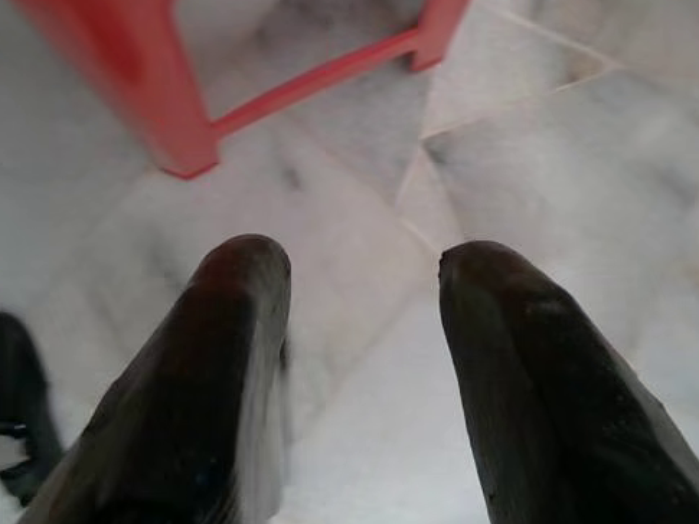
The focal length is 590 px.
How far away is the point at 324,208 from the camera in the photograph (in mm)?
638

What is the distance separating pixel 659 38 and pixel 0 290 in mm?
784

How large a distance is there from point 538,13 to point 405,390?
0.45 metres

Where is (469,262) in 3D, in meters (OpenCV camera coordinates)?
(0.018, 0.000, 0.091)

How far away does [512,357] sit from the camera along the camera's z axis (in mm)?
69

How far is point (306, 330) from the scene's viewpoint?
648mm

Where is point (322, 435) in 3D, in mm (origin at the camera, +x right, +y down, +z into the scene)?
(-31, 193, 660)

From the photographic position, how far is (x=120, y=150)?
0.61 meters

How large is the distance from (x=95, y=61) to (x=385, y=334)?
1.499 ft

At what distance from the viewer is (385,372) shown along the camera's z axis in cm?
66.1

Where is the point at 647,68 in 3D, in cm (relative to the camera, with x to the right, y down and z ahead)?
(34.0, -22.1, 66.6)

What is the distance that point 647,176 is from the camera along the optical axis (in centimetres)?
67.6

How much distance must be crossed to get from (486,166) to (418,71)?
13.0 cm

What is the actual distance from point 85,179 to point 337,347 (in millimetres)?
328

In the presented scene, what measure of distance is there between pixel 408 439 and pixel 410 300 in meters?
0.16

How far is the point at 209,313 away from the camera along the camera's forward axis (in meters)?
0.07

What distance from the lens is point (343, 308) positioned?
2.133 feet

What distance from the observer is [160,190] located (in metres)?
0.62
